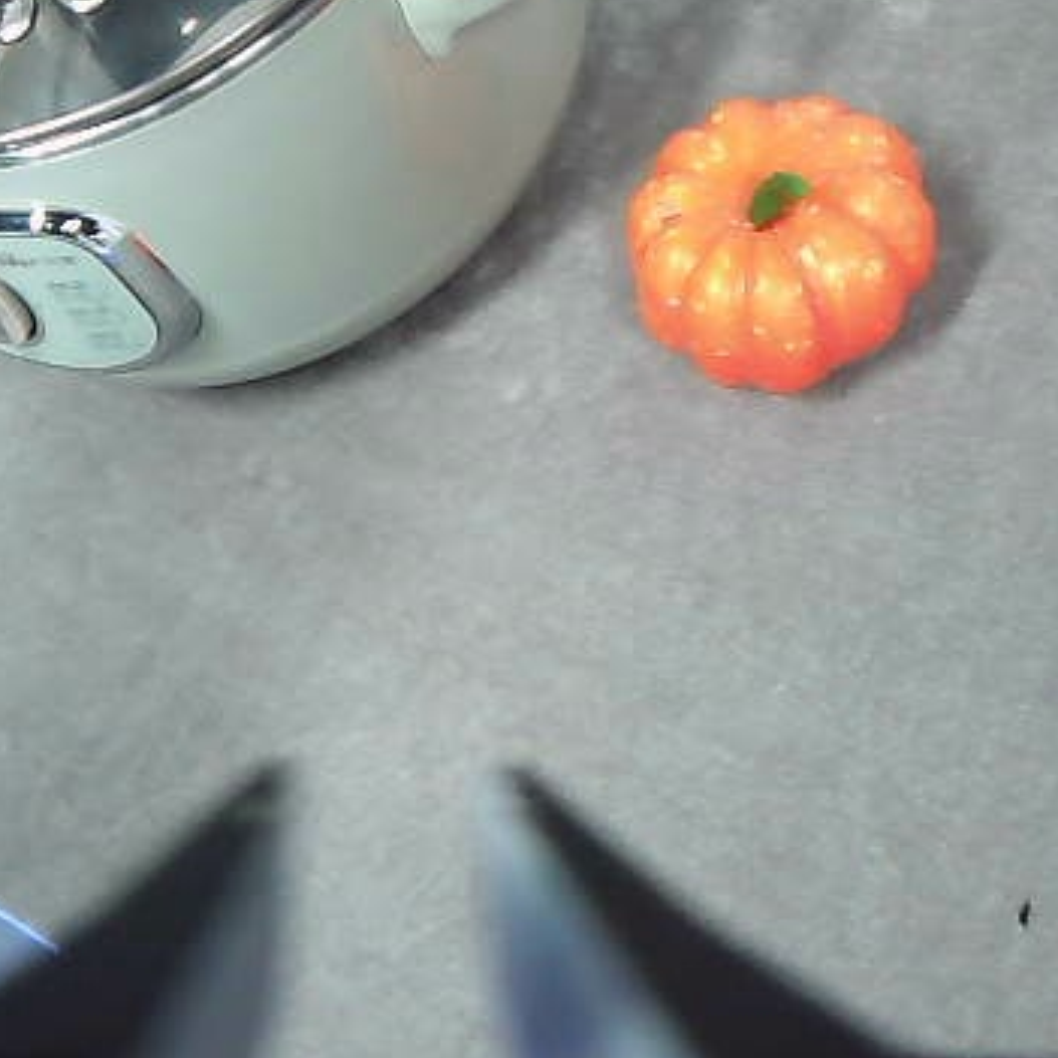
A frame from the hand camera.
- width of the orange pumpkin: 8.0 cm
